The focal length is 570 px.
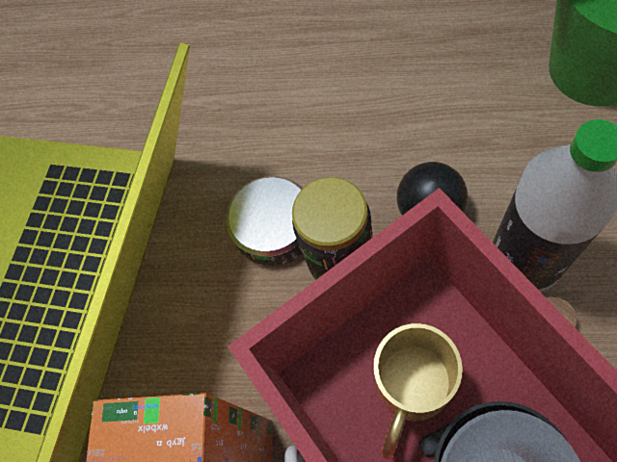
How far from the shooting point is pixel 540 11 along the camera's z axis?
2.098 ft

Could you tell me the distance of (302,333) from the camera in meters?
0.465

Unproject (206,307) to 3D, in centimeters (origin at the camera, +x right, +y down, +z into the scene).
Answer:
(-9.8, 7.4, 55.4)

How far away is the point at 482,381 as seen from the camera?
1.603ft

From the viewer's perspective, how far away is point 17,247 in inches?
23.32

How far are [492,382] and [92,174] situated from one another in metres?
0.452

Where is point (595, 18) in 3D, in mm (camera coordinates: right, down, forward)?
(247, -183, 474)

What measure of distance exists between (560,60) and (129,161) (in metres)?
0.458

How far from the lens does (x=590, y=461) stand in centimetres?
45.3

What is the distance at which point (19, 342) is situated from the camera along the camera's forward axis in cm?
55.3

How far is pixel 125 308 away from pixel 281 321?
20.4 cm

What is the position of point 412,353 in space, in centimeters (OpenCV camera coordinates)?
(9.3, 11.0, 50.3)

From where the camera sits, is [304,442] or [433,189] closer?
[304,442]

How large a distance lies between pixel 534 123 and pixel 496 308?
0.230 m

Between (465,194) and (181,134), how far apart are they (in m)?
0.318

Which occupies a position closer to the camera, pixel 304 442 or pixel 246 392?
pixel 304 442

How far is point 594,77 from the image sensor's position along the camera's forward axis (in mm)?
535

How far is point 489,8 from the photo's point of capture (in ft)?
2.134

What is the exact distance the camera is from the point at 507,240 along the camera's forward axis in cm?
45.6

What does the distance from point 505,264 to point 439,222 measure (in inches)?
2.66
